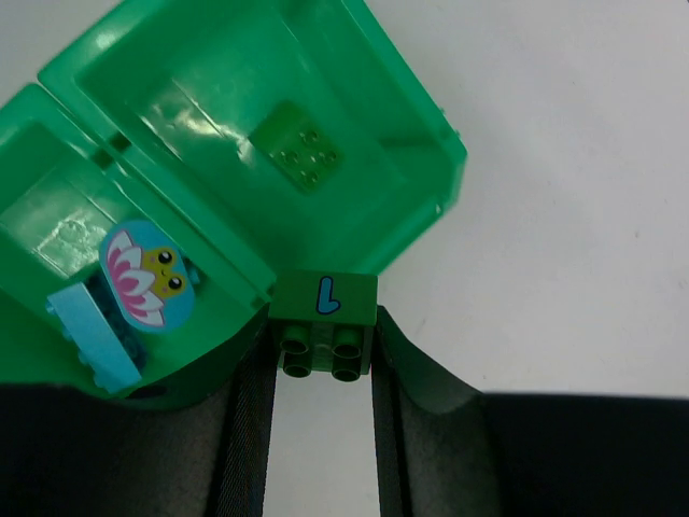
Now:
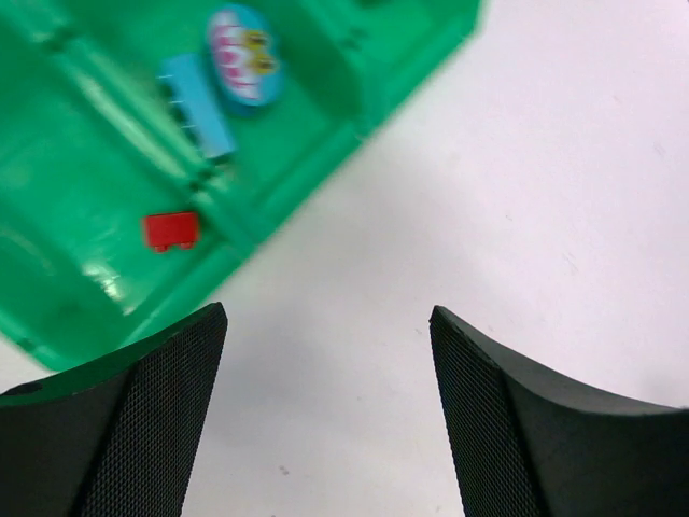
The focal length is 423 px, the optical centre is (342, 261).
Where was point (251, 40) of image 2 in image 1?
[157, 259]
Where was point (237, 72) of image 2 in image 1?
[137, 300]
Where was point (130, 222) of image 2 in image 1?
hidden
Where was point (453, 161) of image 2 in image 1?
[419, 329]
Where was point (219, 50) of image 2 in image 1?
[116, 276]
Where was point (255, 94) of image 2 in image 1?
[161, 320]
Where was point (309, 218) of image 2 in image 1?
hidden
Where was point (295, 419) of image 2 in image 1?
out of view
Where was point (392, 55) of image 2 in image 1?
[348, 224]
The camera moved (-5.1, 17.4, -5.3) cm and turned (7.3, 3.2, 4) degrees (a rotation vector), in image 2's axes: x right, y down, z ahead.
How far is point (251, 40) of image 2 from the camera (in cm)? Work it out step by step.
Match in image 1: (157, 259)
Lens distortion: small
Corrected for the turn = (157, 259) rotated by (-7.3, -3.2, -4) degrees = (128, 328)
Parallax in y = 328 - 40 = 288 px
Pixels from centre = 328 - 261 = 67 px
Depth = (focal length × move down - pixels from centre × move ahead) / parallax = (423 × 17.4 - 67 × (-5.3)) / 288 = (7360.2 - (-355.1)) / 288 = 7715.3 / 288 = 26.8 cm
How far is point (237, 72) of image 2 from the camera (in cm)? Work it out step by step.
Match in image 1: (137, 300)
Lens distortion: small
Corrected for the turn = (137, 300) rotated by (-7.3, -3.2, -4) degrees = (107, 373)
Parallax in y = 373 - 72 = 301 px
Pixels from centre = 373 - 261 = 112 px
Depth = (focal length × move down - pixels from centre × move ahead) / parallax = (423 × 17.4 - 112 × (-5.3)) / 301 = (7360.2 - (-593.6)) / 301 = 7953.8 / 301 = 26.4 cm
